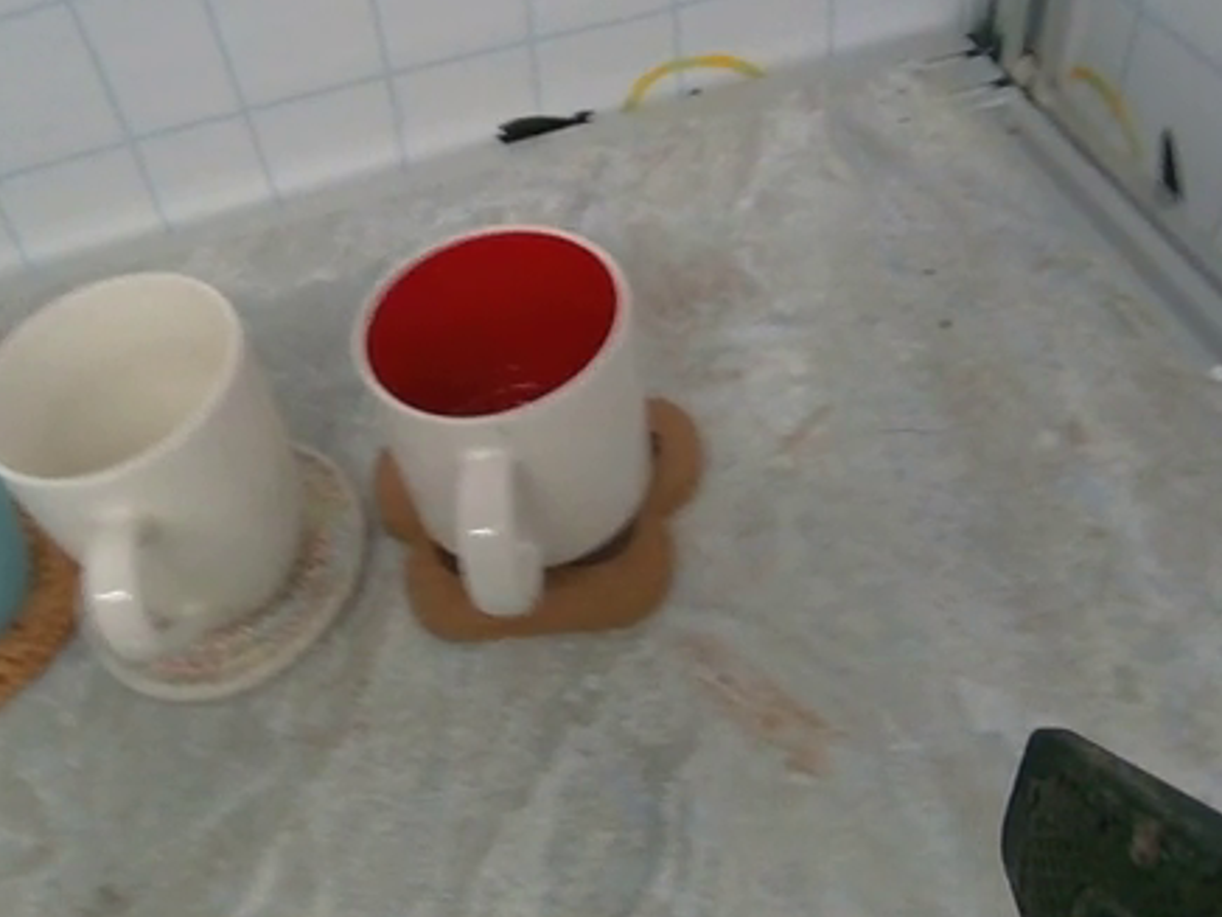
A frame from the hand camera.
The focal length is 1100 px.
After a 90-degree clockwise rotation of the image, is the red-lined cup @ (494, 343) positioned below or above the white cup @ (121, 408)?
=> Below.
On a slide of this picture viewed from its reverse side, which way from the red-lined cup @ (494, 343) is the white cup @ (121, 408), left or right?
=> Right.
